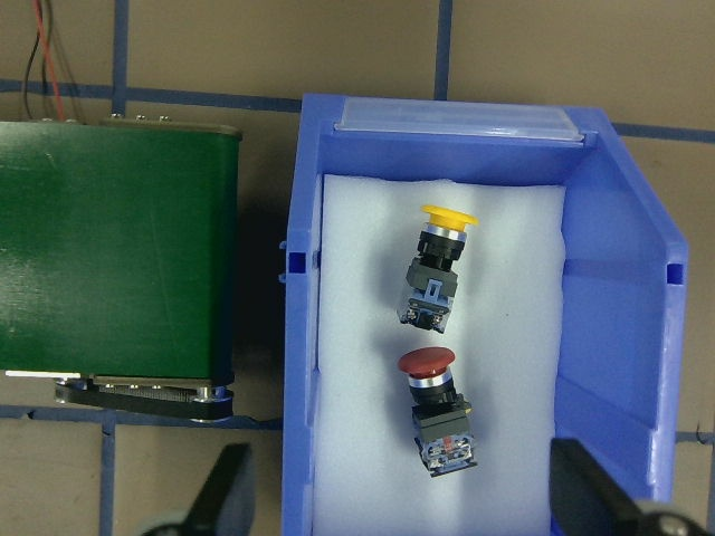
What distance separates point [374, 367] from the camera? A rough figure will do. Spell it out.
thirty-seven centimetres
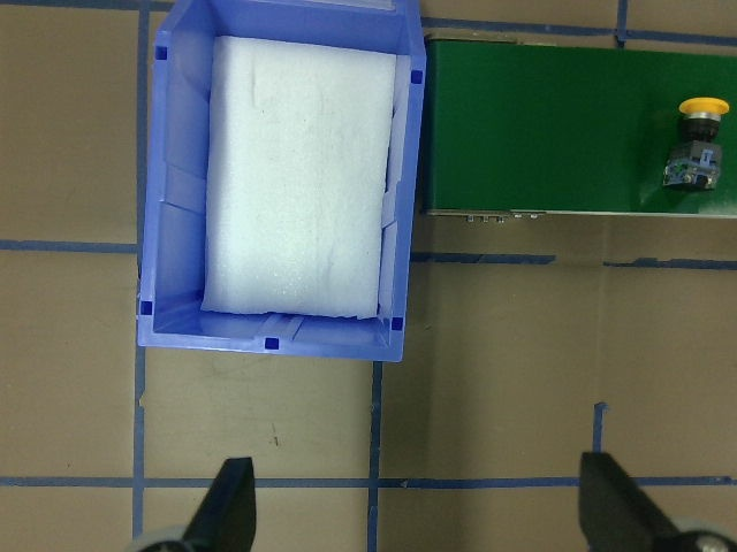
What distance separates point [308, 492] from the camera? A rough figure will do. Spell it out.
fifty-six centimetres
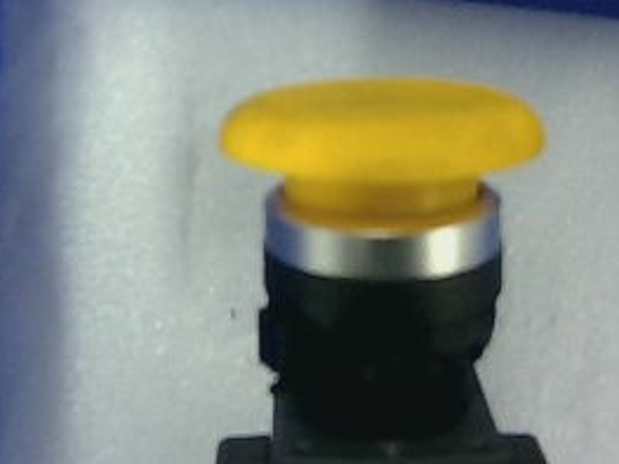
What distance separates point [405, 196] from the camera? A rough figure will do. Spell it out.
thirteen centimetres
